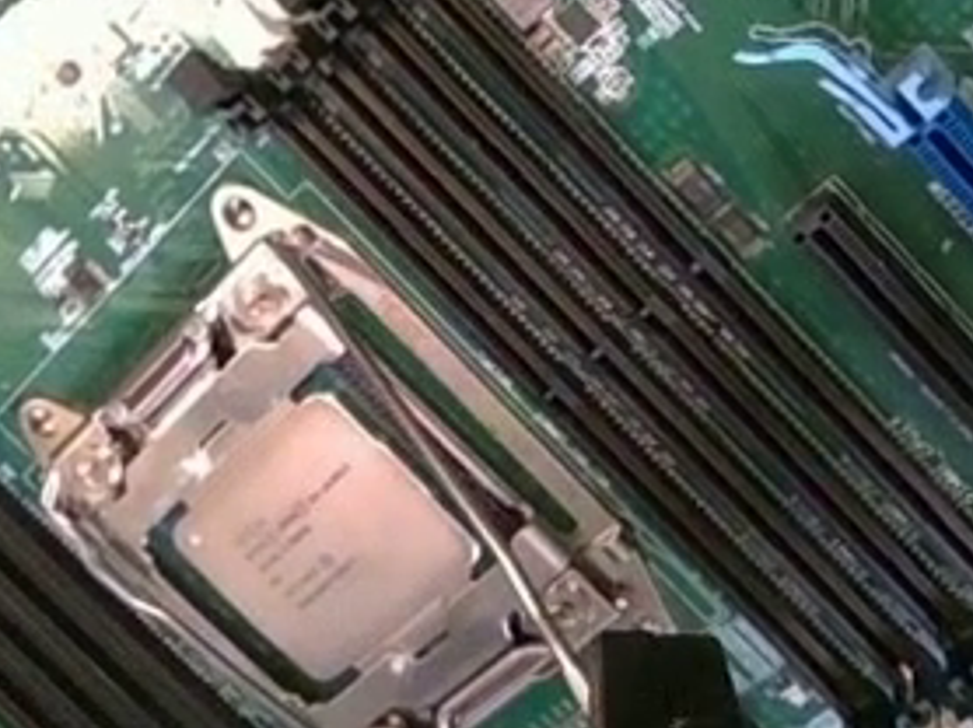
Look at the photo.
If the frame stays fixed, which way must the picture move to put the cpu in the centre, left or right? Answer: Right
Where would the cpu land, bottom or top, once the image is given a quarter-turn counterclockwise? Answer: Bottom
